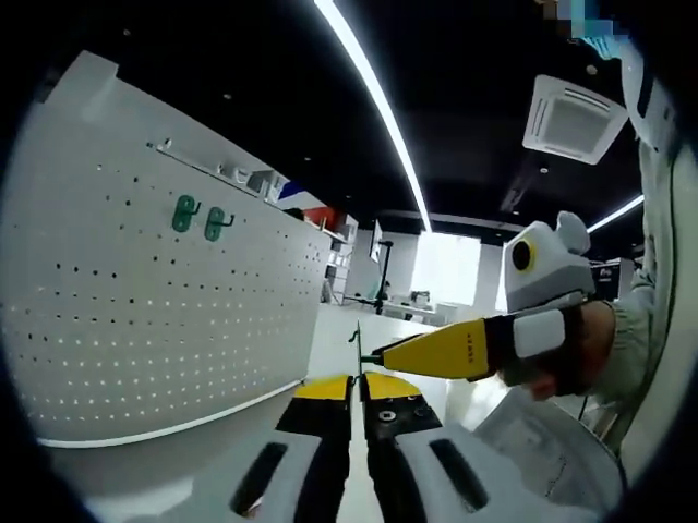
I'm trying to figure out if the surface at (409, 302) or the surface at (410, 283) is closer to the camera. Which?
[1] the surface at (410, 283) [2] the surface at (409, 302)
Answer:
[2] the surface at (409, 302)
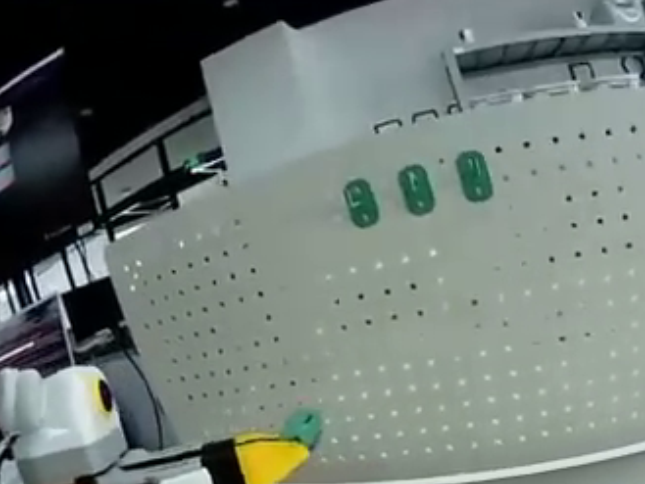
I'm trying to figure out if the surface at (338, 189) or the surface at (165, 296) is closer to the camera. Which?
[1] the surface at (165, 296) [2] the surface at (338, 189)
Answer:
[2] the surface at (338, 189)
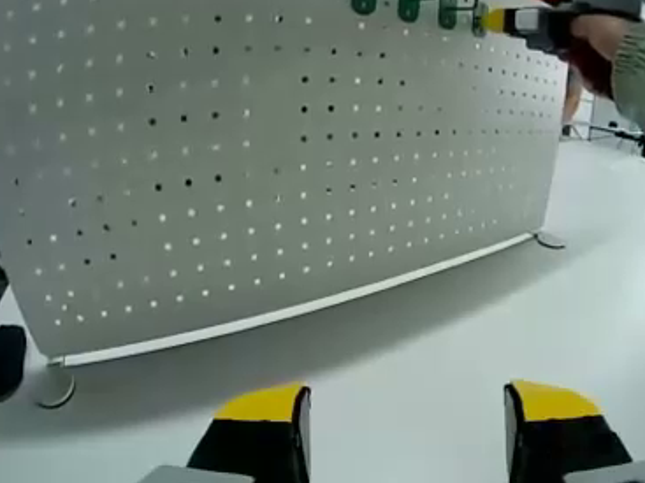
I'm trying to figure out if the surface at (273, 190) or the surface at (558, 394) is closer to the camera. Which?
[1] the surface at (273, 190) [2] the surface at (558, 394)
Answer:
[2] the surface at (558, 394)
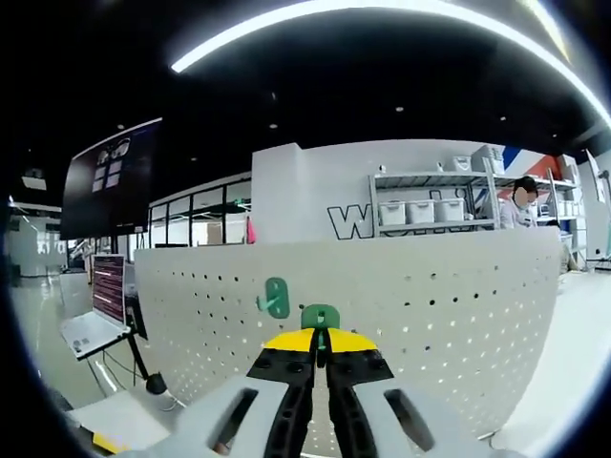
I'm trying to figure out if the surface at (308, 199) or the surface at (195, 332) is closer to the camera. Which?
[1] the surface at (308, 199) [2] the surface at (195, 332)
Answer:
[2] the surface at (195, 332)
